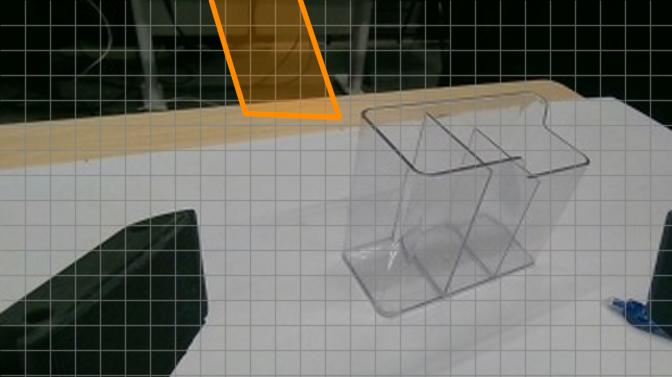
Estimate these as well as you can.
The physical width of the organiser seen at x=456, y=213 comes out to 0.14 meters.
